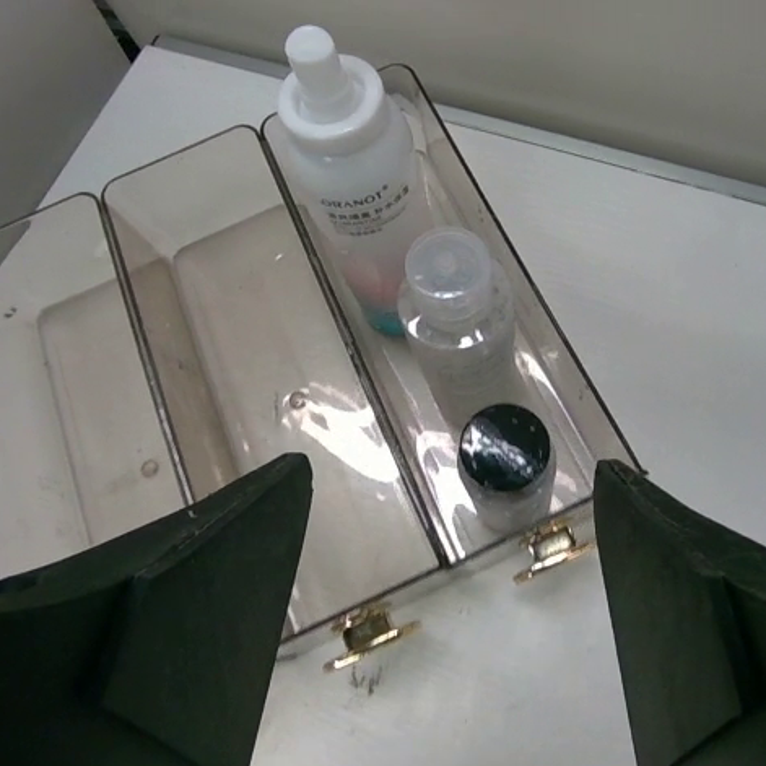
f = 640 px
Reading the picture like a line of English text, which of the black cap at (x=504, y=443) or the white bottle at (x=353, y=171) would you reach first?
=> the white bottle
After swapping the positions of the black cap at (x=504, y=443) and the white bottle at (x=353, y=171) in an editor, which side of the black cap at (x=504, y=443) is the white bottle at (x=353, y=171) on, left or right?
=> right
